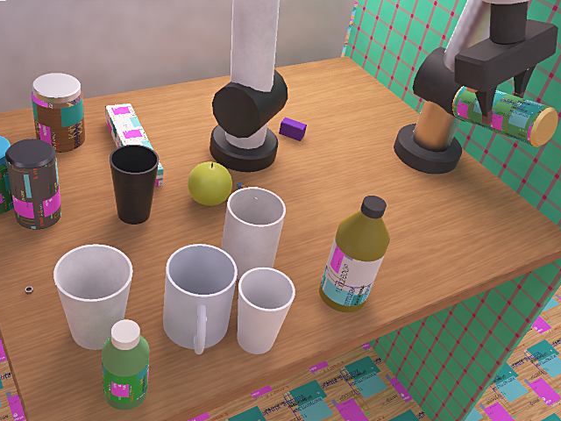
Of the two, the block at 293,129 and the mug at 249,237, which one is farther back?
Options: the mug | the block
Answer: the block
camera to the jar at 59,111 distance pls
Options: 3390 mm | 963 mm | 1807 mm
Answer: 963 mm
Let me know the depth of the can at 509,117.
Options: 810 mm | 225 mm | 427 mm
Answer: 810 mm
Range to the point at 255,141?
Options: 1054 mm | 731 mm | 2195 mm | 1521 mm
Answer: 1054 mm
